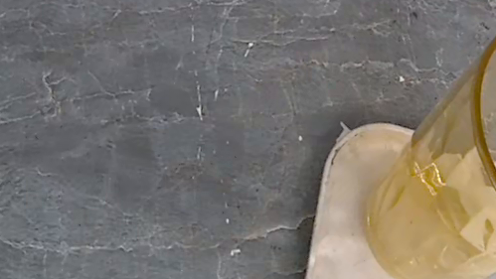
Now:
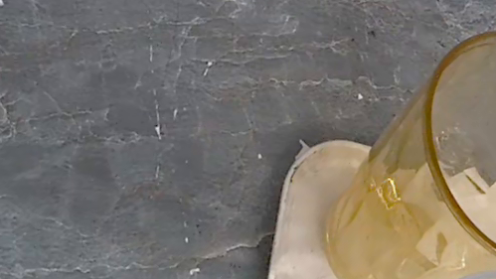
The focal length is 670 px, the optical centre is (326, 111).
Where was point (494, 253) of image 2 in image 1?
out of view
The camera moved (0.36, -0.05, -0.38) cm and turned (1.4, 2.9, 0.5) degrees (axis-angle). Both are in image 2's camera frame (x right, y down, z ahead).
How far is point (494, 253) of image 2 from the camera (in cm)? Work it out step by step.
Same point in image 1: out of view, so can't triangulate
Depth by eye: about 21.4 cm
